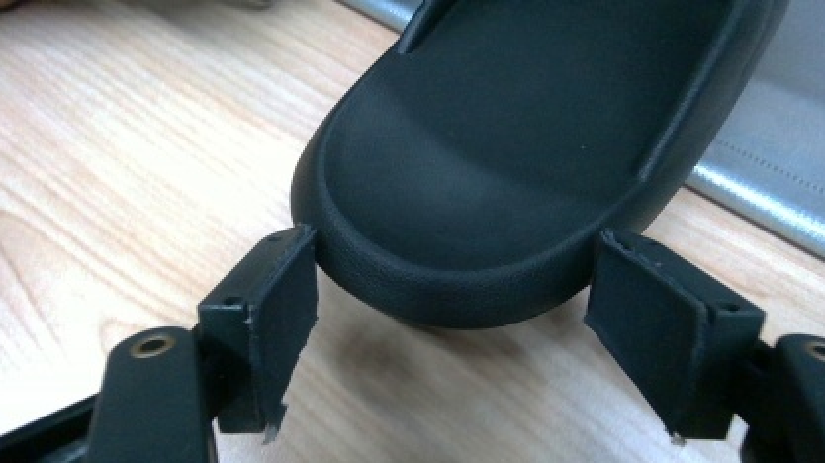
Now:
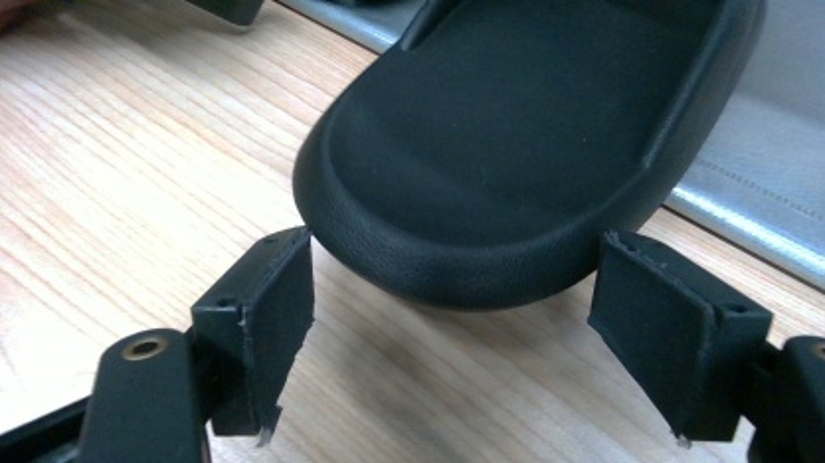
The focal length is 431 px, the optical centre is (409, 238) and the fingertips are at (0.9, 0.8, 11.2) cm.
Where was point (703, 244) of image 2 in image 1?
[714, 217]
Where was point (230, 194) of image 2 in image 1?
[252, 159]
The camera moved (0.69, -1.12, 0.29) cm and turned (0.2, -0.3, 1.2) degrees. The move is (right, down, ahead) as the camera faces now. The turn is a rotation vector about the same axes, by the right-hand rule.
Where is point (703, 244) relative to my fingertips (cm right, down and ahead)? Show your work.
In image 1: (714, 217)
Lens distortion: small
Without the rotation = (714, 217) rotated by (-0.2, 0.3, -1.2) degrees = (717, 212)
Disparity in y = 212 - 244 = -32 px
Pixels from centre = 212 - 238 = -26 px
Depth = (focal length * move down - pixels from centre * move ahead) / disparity = (431 * (-1.12) - (-26) * 0.29) / (-32) = (-482.72 - (-7.54)) / (-32) = -475.18 / (-32) = 14.8 cm
Right of the camera = (x - centre x) * depth / focal length = (703 - 409) * 14.8 / 431 = 10.1 cm
Down from the camera = (y - centre y) * depth / focal length = (244 - 238) * 14.8 / 431 = 0.2 cm
From the fingertips = (right, down, depth) - fingertips = (10.1, 0.2, 14.8) - (0.9, 0.8, 11.2) = (9.2, -0.6, 3.6) cm
Between the fingers? no
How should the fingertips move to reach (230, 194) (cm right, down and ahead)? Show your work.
In image 1: (252, 159)
Lens distortion: small
Without the rotation = (252, 159) rotated by (-0.2, 0.3, -1.2) degrees = (253, 164)
Disparity in y = 164 - 194 = -30 px
Pixels from centre = 164 - 238 = -74 px
Depth = (focal length * move down - pixels from centre * move ahead) / disparity = (431 * (-1.12) - (-74) * 0.29) / (-30) = (-482.72 - (-21.46)) / (-30) = -461.26 / (-30) = 15.4 cm
Right of the camera = (x - centre x) * depth / focal length = (230 - 409) * 15.4 / 431 = -6.4 cm
Down from the camera = (y - centre y) * depth / focal length = (194 - 238) * 15.4 / 431 = -1.6 cm
From the fingertips = (right, down, depth) - fingertips = (-6.4, -1.6, 15.4) - (0.9, 0.8, 11.2) = (-7.3, -2.4, 4.2) cm
Between the fingers? no
